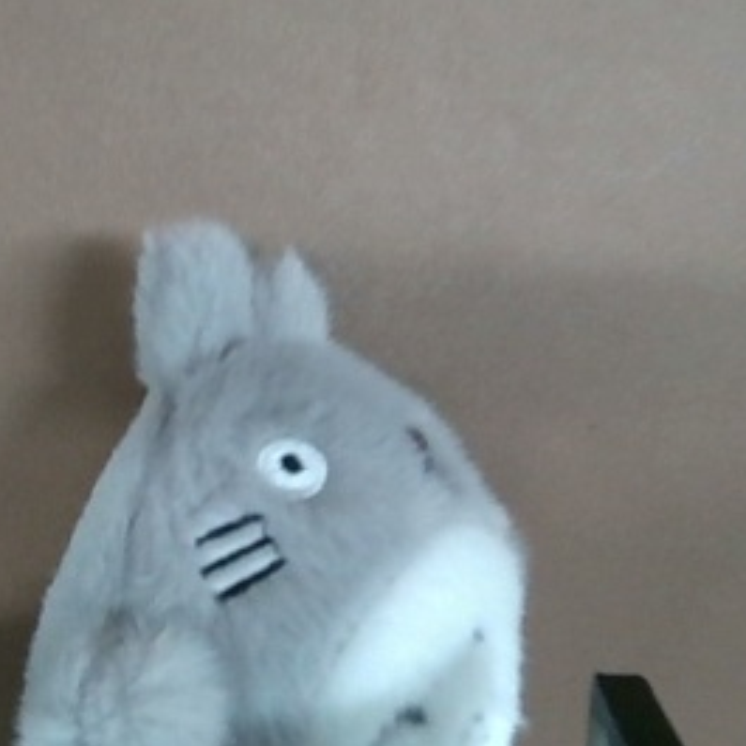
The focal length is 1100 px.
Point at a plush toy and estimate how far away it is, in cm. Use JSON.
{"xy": [274, 699], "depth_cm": 13.7}
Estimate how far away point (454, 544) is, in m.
0.146
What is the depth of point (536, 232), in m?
0.225
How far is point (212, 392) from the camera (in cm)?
15.8
